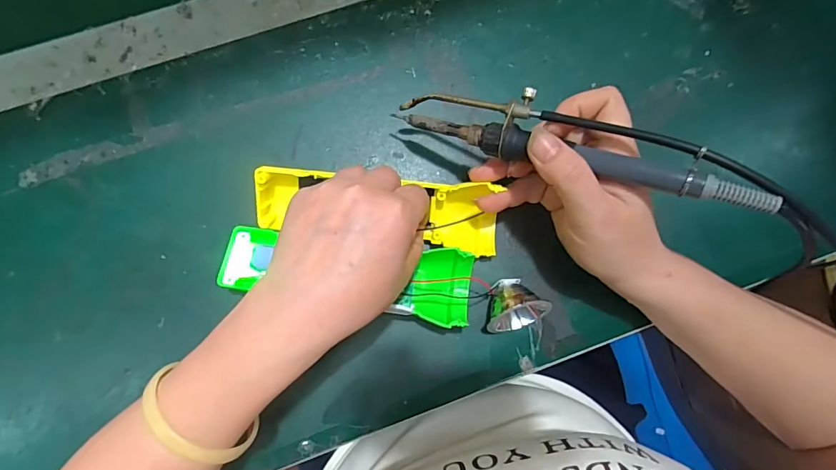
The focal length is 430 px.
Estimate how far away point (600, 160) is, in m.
0.235
